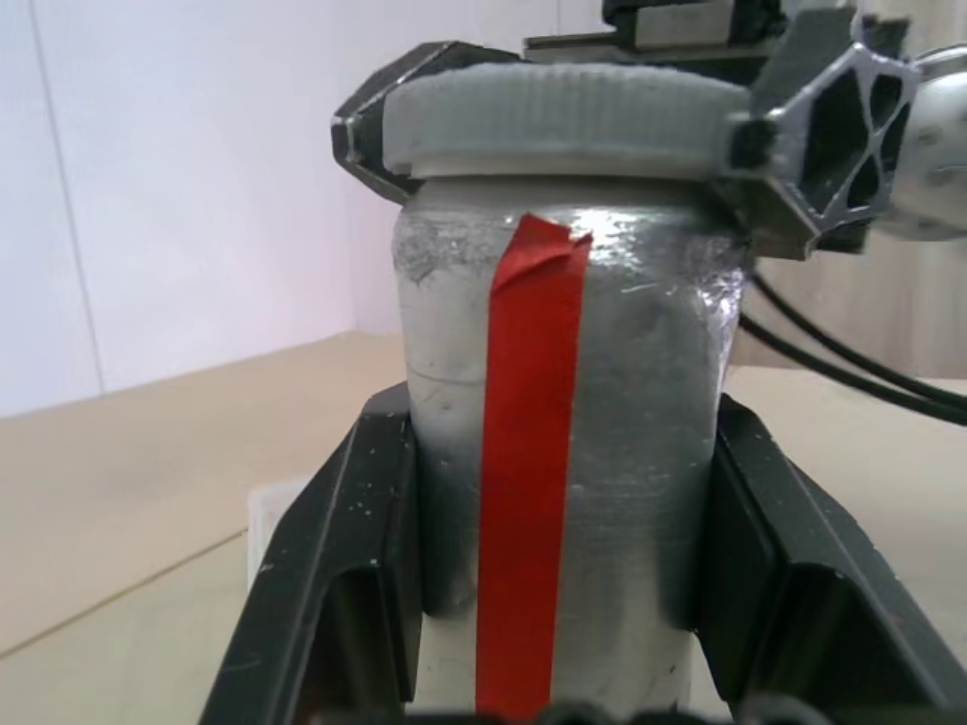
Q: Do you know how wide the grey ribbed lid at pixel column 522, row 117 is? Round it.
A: 1 centimeter
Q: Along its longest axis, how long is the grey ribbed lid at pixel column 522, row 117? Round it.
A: 4 centimeters
